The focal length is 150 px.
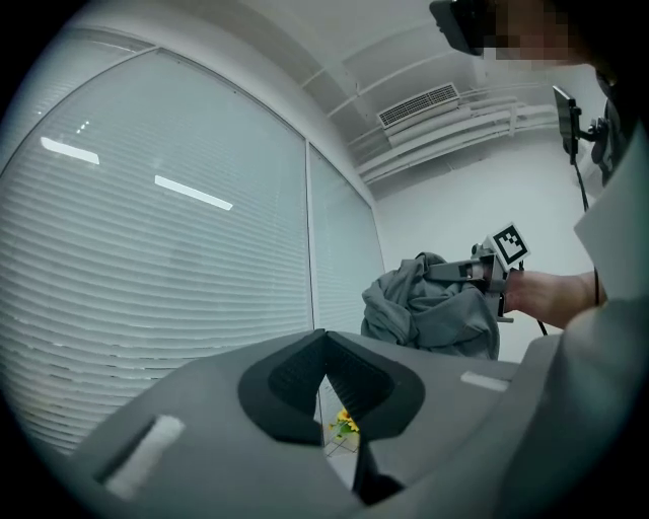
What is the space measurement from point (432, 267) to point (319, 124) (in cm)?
161.7

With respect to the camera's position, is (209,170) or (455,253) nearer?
(209,170)

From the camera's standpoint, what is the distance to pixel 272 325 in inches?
17.75

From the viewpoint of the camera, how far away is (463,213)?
1284 millimetres

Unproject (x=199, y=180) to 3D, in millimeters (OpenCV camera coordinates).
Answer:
(-372, -231, 351)

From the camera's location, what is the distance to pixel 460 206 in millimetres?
1316

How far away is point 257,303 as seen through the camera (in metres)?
0.431

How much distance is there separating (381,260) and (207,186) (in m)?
1.542

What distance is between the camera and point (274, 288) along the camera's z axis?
496 mm

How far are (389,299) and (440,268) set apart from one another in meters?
0.103

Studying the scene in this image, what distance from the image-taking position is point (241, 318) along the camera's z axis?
381 millimetres

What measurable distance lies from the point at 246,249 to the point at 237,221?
0.316ft

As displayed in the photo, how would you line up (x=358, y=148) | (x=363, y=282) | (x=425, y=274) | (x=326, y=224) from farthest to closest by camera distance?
(x=358, y=148), (x=363, y=282), (x=326, y=224), (x=425, y=274)

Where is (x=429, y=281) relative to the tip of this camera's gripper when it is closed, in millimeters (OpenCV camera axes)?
(176, -13, 126)

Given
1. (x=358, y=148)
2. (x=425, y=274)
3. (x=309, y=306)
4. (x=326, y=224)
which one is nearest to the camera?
(x=425, y=274)

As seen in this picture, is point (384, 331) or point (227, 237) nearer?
point (384, 331)

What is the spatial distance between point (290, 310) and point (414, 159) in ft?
6.496

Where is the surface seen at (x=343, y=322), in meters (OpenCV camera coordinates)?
(0.096, 0.330, 0.742)

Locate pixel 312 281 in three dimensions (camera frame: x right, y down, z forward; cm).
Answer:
(-4.9, 9.7, 63.3)

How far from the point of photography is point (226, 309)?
355mm

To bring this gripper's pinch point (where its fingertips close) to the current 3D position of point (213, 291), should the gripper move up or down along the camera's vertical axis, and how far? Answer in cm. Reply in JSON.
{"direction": "down", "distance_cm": 3.2}

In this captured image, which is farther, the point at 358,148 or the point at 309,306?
the point at 358,148

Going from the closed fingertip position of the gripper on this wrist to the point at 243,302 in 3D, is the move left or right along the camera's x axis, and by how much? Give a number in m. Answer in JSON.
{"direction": "left", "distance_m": 0.238}

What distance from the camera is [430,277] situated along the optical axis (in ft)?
0.769

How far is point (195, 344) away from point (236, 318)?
0.126 m

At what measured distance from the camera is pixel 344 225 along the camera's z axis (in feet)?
3.390

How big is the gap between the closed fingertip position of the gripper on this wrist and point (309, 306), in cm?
50.9
